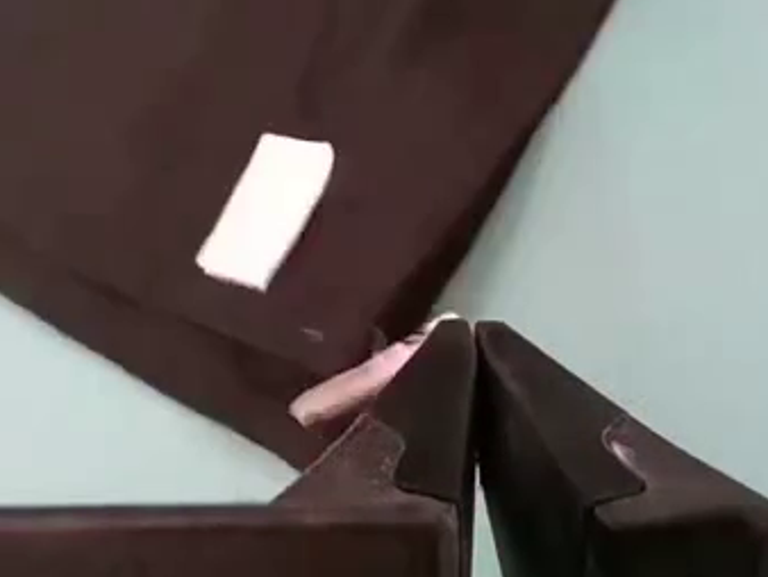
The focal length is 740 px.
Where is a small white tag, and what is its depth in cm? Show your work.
Pixel: (251, 241)
Edges: (229, 280), (304, 142)
Apparent size = √((304 − 229)² + (280 − 142)²) = 157 px
True size ≈ 4.1 cm
Distance = focal length × true size / apparent size = 740 × 4.1 / 157 = 19.3 cm
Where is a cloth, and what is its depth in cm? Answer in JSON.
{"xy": [28, 3], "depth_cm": 24.3}
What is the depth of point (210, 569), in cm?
3.6
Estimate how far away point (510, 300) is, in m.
0.171
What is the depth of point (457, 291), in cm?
17.5
